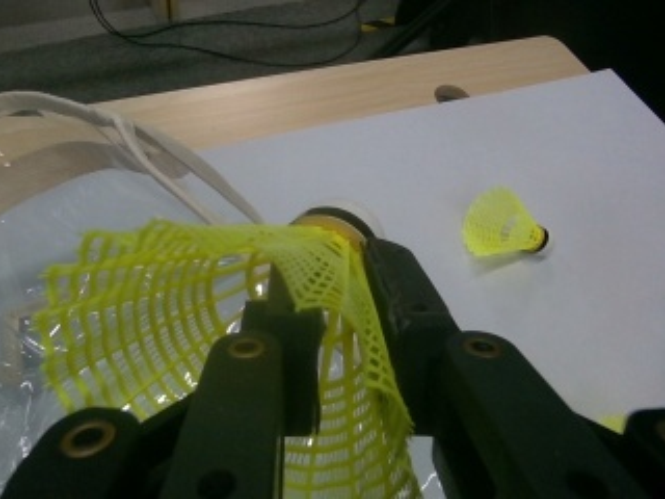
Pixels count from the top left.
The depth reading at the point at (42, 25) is 1.320 m.
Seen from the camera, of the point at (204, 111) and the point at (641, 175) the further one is the point at (641, 175).
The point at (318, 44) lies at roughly 1.584 m from the camera.
